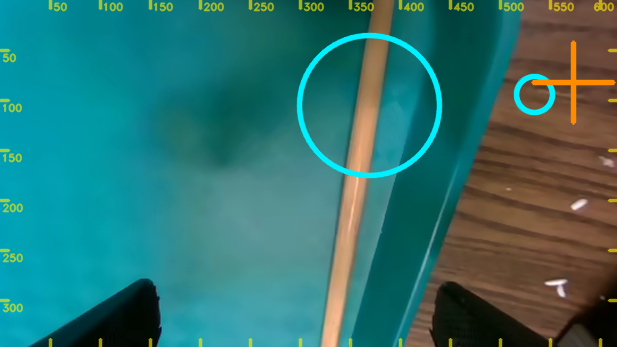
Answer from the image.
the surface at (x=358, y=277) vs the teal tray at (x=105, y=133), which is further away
The surface at (x=358, y=277) is the more distant one.
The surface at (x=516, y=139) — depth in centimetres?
Approximately 10.9cm.
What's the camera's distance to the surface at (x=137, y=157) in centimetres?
11.7cm or so.
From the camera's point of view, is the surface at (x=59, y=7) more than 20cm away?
no
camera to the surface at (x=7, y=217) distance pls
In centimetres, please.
Estimated at 13.3cm.
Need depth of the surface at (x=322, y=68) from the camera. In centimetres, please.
Around 10.0cm.
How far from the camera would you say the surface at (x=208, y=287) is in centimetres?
Approximately 14.3cm.
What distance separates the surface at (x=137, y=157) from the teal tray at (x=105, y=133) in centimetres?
I get 1.2cm.
